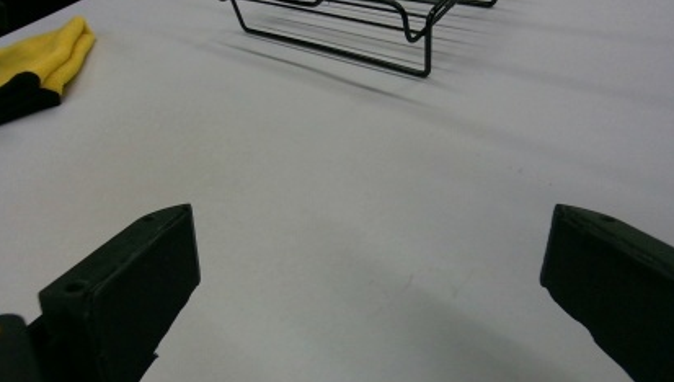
Input: Between point x=374, y=330 and point x=219, y=157, what's the distance, in cm?
Output: 14.6
Input: From this vantage point, how far off is point x=619, y=90, in cm?
Output: 20.2
Input: Not the pixel distance, the real one: how far is point x=230, y=289 from point x=666, y=198, in cm?
Output: 19.8
Input: Point x=578, y=92: more than 10cm from the lens or not?
Output: Yes
Input: What distance separates point x=557, y=103 from the camera, in cm?
Output: 20.4
